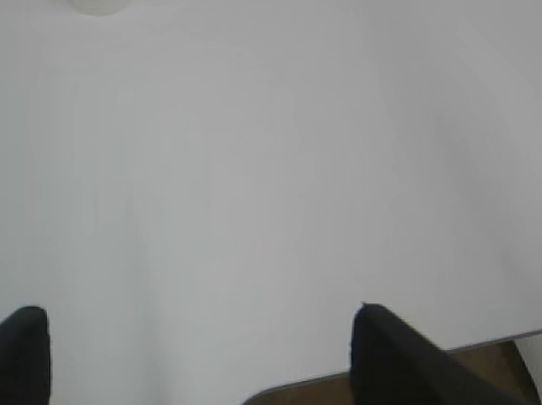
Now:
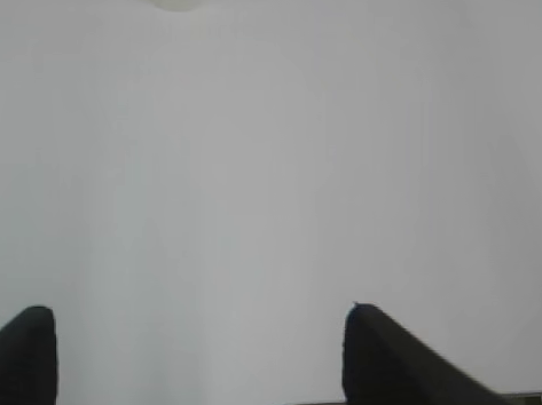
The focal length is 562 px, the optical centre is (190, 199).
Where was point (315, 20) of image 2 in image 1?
[244, 2]
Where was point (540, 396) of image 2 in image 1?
[512, 340]
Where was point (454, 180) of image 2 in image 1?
[400, 142]
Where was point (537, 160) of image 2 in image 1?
[477, 111]
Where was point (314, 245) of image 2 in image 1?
[274, 227]
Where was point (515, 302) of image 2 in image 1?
[474, 252]
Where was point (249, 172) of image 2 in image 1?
[199, 163]
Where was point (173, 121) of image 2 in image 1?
[116, 124]
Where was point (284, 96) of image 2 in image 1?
[224, 83]
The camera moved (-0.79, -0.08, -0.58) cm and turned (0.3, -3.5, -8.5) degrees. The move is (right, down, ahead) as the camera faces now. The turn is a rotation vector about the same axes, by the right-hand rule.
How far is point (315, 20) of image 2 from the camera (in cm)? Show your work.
Same point in image 1: (244, 2)
Lens distortion: small
Without the rotation = (244, 2) rotated by (-0.3, 3.5, 8.5) degrees = (307, 16)
Parallax in x = 307 - 315 = -8 px, too small to triangulate
Estimated depth ≈ 47.0 cm
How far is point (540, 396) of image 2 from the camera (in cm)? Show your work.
Same point in image 1: (512, 340)
Lens distortion: small
Without the rotation = (512, 340) rotated by (-0.3, 3.5, 8.5) degrees = (534, 399)
Parallax in x = 534 - 540 = -6 px, too small to triangulate
Estimated depth ≈ 34.2 cm
